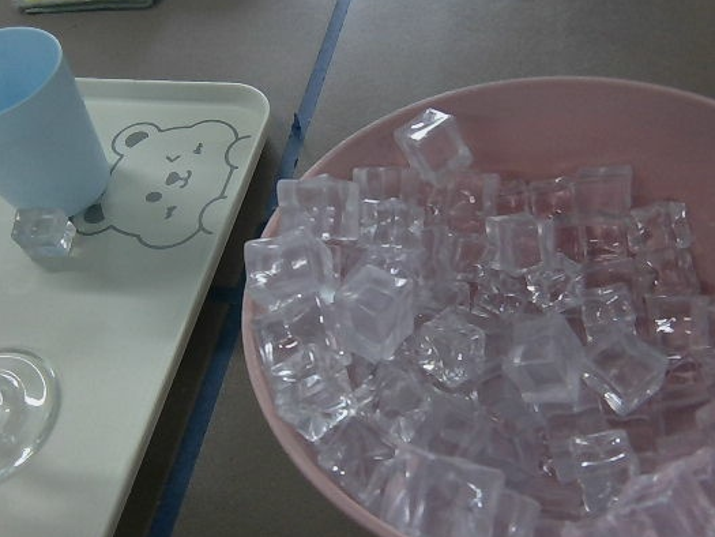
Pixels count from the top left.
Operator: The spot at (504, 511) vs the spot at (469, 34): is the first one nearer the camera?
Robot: yes
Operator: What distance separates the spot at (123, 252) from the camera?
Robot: 35.4 cm
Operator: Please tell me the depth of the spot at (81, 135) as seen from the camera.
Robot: 35.1 cm
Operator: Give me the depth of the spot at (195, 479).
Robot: 27.4 cm
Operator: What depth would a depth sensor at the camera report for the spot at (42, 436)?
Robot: 29.3 cm
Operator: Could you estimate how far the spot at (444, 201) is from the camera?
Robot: 26.3 cm
